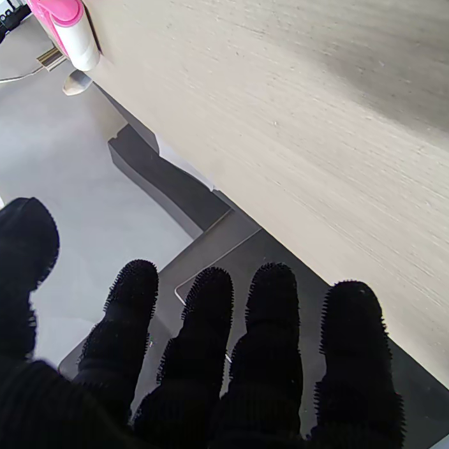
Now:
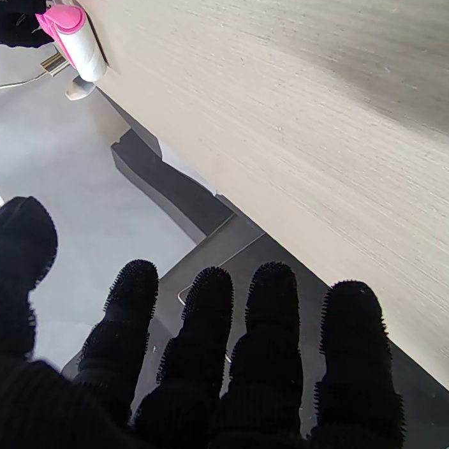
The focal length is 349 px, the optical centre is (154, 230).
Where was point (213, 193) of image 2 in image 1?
[210, 188]
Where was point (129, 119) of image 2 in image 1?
[127, 115]
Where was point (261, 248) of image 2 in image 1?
[258, 243]
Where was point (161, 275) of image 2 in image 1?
[160, 273]
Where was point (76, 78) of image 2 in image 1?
[73, 73]
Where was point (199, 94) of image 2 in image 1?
[195, 89]
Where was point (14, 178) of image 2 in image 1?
[11, 173]
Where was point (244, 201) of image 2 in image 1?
[241, 196]
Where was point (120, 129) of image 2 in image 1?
[117, 124]
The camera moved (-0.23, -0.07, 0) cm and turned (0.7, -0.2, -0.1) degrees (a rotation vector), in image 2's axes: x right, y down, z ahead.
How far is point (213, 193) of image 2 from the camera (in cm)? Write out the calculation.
In image 1: (210, 188)
Lens distortion: small
Without the rotation = (210, 188) rotated by (-0.7, 0.2, 0.1) degrees = (211, 192)
Disparity in x = 211 − 213 = -2 px, too small to triangulate
Depth ≈ 63.6 cm
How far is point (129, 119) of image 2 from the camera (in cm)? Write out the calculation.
In image 1: (127, 115)
Lens distortion: small
Without the rotation = (127, 115) rotated by (-0.7, 0.2, 0.1) degrees = (129, 120)
Disparity in y = 120 − 119 = 1 px, too small to triangulate
Depth ≈ 77.2 cm
